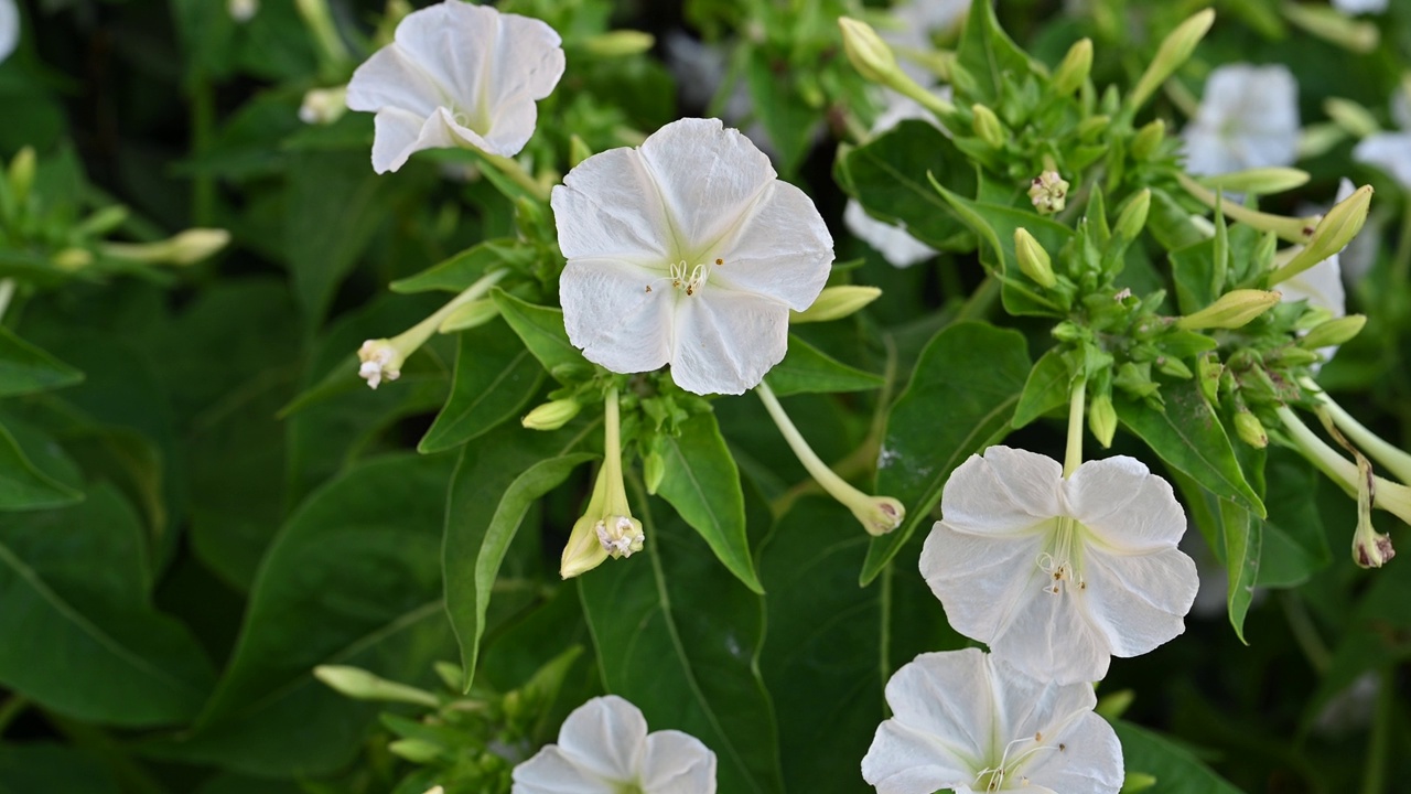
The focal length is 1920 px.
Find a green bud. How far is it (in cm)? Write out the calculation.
Location: (1230, 310)
Edges: (1177, 326), (1280, 296)
Size in the image = sqrt((1280 - 1177)**2 + (326 - 296)**2) = 107 px
Actual size ~ 1.0 cm
Depth = focal length * actual size / size in the image = 1920 * 1.0 / 107 = 17.9 cm
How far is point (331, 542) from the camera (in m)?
0.232
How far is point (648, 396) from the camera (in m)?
0.201
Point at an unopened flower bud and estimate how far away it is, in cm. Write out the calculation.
Location: (372, 685)
Edges: (313, 672), (439, 704)
Size in the image = sqrt((439 - 313)**2 + (704 - 672)**2) = 130 px
Actual size ~ 1.5 cm
Depth = focal length * actual size / size in the image = 1920 * 1.5 / 130 = 22.2 cm
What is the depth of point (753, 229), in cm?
18.6
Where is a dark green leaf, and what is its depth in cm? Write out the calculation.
Location: (948, 430)
Edges: (861, 579), (997, 328)
Size in the image = sqrt((997 - 861)**2 + (579 - 328)**2) = 285 px
Actual size ~ 2.9 cm
Depth = focal length * actual size / size in the image = 1920 * 2.9 / 285 = 19.5 cm
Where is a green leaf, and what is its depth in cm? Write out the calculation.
Location: (331, 619)
Edges: (237, 769), (443, 455)
Size in the image = sqrt((443 - 237)**2 + (769 - 455)**2) = 376 px
Actual size ~ 4.6 cm
Depth = focal length * actual size / size in the image = 1920 * 4.6 / 376 = 23.5 cm
